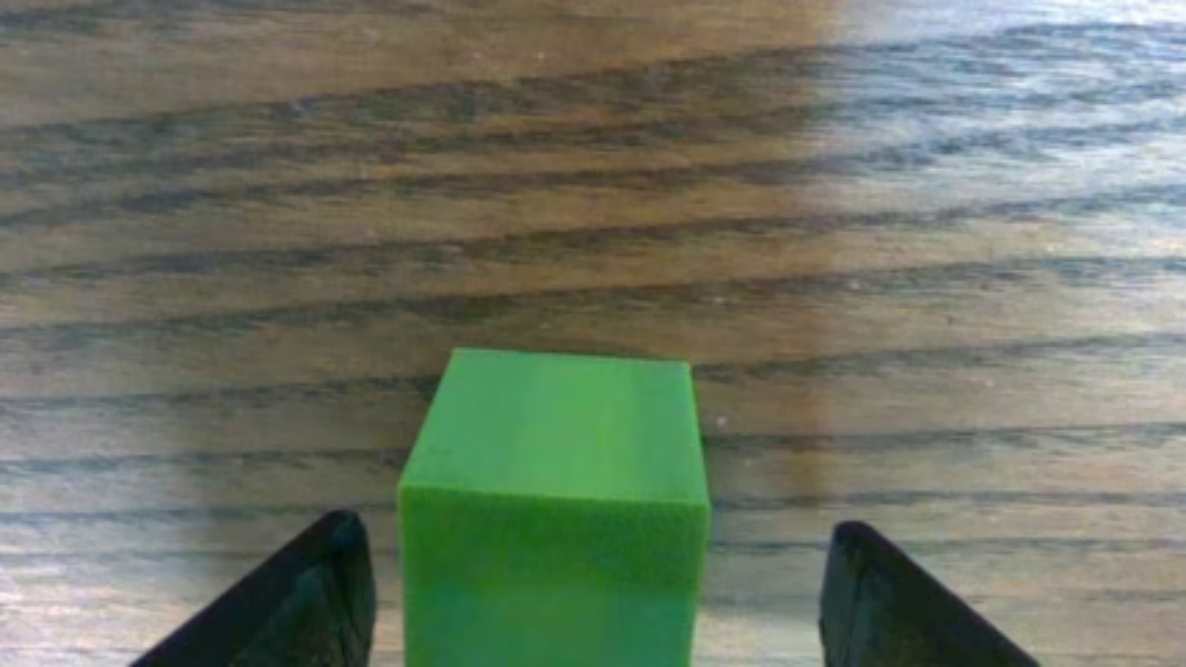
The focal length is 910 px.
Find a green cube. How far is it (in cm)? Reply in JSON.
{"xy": [555, 505], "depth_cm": 7.6}
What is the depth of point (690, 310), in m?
0.095
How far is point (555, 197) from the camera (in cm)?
9.1
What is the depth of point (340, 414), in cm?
10.1
